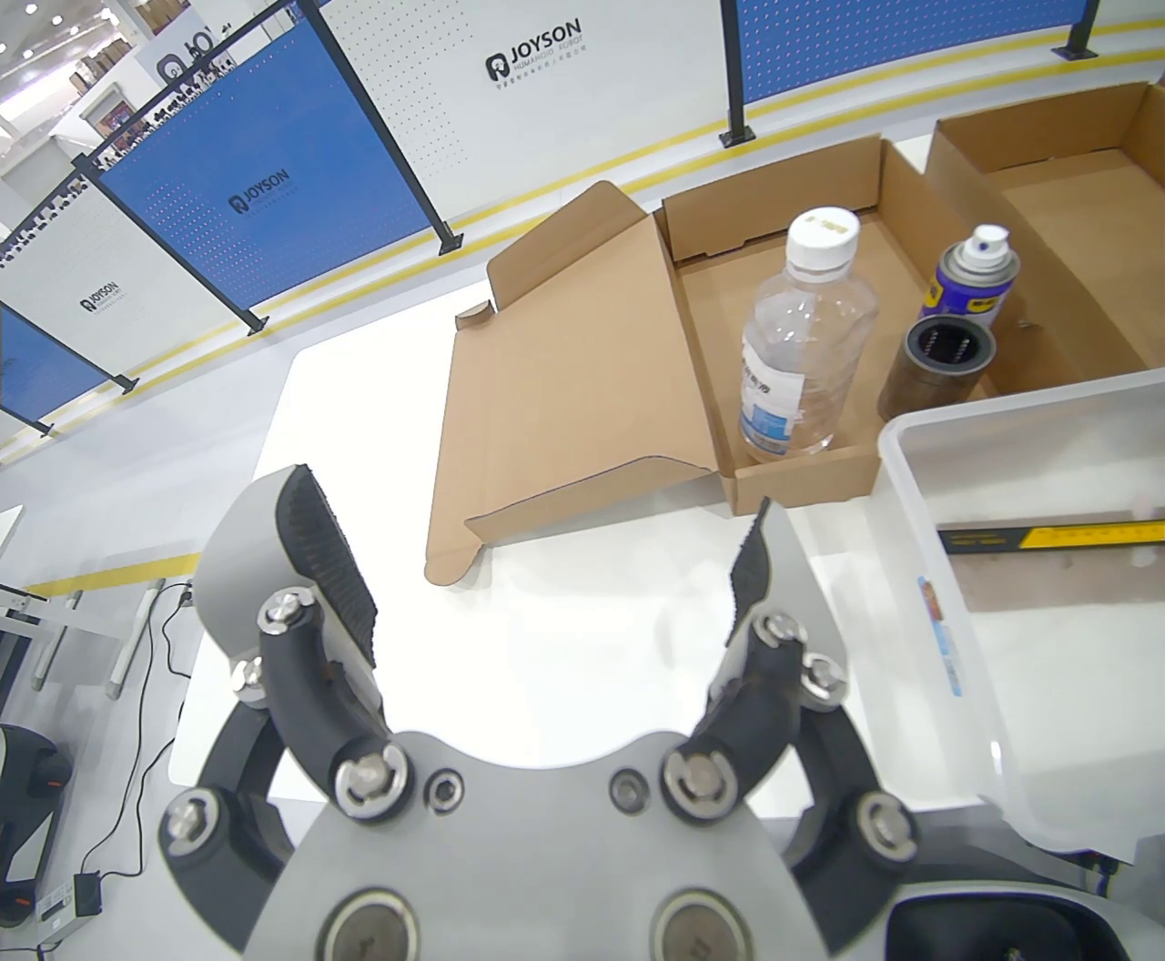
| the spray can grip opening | 0.045 metres |
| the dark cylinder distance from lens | 0.257 metres |
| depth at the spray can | 0.250 metres |
